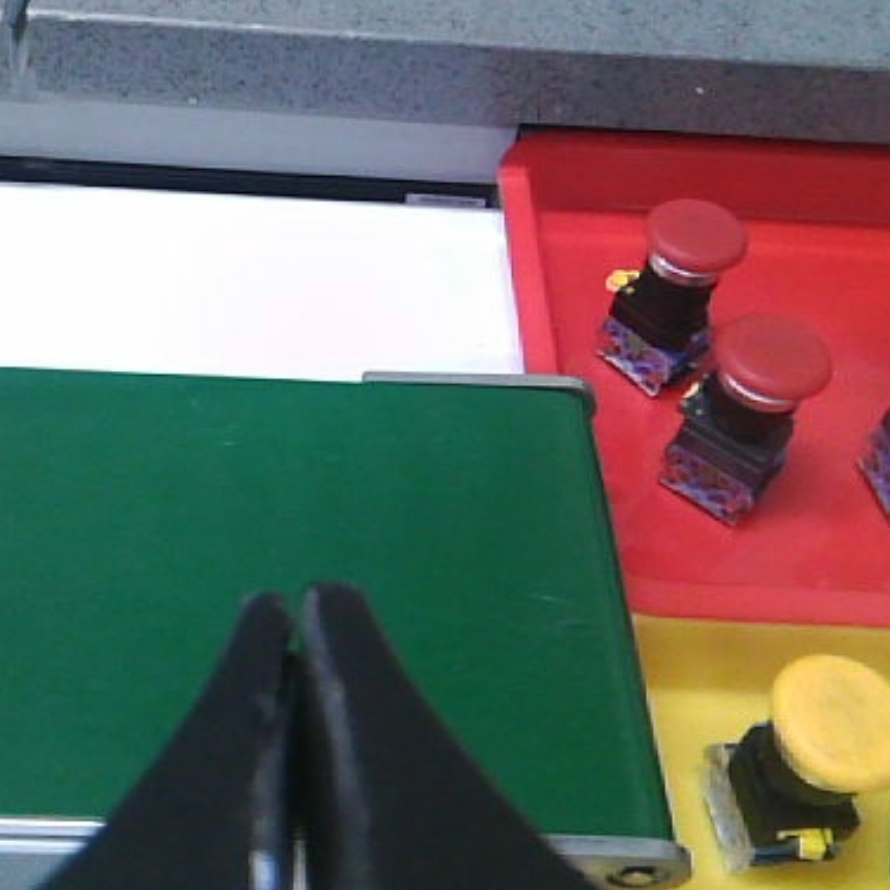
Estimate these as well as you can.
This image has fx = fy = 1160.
Operator: Which side edge of the image, left or right, would the yellow button at [846, 727] reach if pushed sideways along the longest route out?
Robot: left
Operator: Is 'go left' good advice for getting the gripper to the yellow button at [846, 727], judging by the camera view?
Robot: no
Operator: Which side of centre, left or right, is the only one the part of the yellow tray at [708, 673] is present in?
Robot: right
